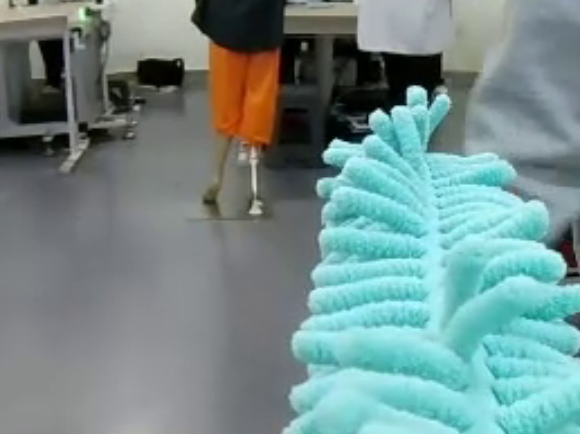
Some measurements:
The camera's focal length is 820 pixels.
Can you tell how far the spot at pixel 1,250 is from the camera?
That's 3.472m.
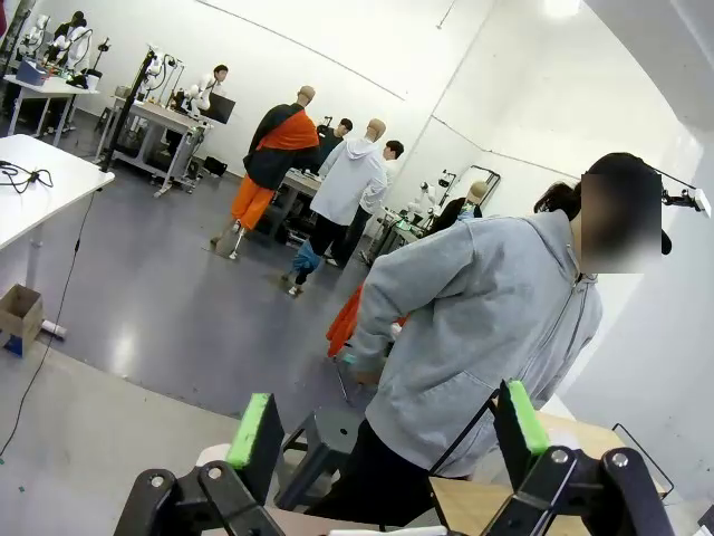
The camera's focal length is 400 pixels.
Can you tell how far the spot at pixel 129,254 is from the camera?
That's 2.832m.
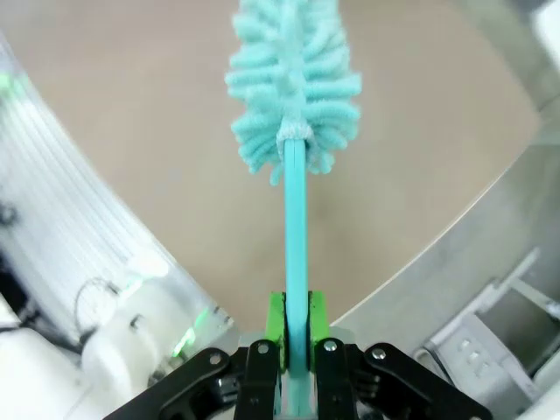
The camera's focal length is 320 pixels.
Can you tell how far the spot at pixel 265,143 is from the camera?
That's 0.148m.
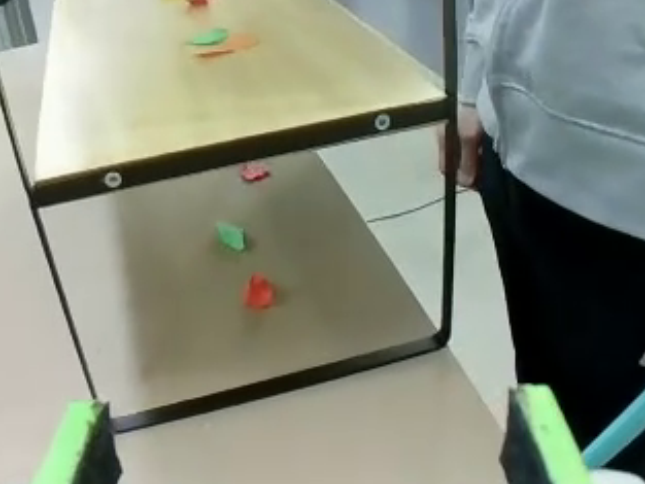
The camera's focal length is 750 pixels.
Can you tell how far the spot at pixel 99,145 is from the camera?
That's 0.340m.
